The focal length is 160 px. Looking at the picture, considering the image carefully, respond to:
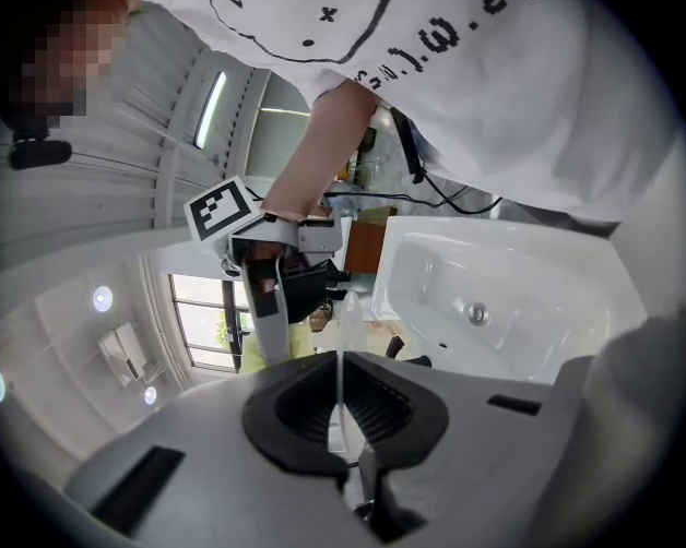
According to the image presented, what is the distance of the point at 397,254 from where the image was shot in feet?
1.77

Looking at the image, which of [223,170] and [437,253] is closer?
[437,253]

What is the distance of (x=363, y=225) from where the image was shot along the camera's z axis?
1188mm

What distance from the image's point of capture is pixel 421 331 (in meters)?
0.41

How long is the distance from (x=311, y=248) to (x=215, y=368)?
652.5cm

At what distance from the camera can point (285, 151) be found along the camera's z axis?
10.091 ft

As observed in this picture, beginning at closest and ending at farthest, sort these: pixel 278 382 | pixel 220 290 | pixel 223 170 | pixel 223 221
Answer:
pixel 278 382, pixel 223 221, pixel 223 170, pixel 220 290

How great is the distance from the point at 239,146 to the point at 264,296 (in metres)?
4.40

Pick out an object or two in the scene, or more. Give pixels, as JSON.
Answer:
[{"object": "white plate", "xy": [344, 323]}]

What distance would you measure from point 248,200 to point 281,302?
0.329ft

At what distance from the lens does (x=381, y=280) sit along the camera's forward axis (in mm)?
619

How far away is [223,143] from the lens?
229.0 centimetres

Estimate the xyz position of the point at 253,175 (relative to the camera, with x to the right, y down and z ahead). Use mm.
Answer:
(-1960, -2196, 3046)

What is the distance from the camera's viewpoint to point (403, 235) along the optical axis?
0.52 metres

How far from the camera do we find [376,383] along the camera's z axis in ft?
0.23

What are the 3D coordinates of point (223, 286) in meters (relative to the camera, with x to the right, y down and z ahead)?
(-3.129, 0.338, 3.741)

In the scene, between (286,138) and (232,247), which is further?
(286,138)

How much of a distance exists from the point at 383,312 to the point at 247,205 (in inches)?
21.67
